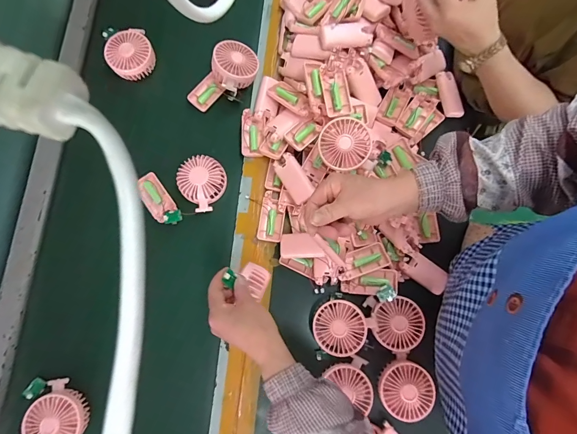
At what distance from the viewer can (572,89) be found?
47.5cm

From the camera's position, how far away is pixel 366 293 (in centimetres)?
56.7

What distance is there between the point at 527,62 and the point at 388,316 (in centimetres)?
46.2

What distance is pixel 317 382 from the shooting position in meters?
0.37

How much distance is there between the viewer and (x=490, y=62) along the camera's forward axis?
0.48 metres

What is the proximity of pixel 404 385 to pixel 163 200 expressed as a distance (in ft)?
1.74

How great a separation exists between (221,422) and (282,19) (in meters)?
0.78

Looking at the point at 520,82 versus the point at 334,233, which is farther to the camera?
the point at 520,82

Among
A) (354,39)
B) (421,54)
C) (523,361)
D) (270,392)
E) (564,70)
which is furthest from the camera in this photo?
(421,54)

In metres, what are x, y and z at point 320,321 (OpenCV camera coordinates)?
(0.055, 0.178, 0.558)

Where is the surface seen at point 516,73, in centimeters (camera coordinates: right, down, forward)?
(34.3, -21.5, 48.9)

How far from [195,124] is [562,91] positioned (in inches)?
28.24

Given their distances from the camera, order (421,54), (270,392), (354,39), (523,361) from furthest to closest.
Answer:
(421,54) > (354,39) > (270,392) > (523,361)

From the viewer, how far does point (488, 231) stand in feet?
1.89

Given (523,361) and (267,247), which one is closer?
(523,361)

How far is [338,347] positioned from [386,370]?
94 mm

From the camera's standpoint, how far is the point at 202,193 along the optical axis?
589mm

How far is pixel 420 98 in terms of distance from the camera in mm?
651

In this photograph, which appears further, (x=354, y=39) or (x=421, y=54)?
(x=421, y=54)

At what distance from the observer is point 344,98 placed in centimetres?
57.9

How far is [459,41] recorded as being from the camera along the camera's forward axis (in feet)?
1.54

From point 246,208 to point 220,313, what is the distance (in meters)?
0.26

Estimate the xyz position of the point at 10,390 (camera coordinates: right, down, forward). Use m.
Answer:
(-0.484, 0.301, 0.565)
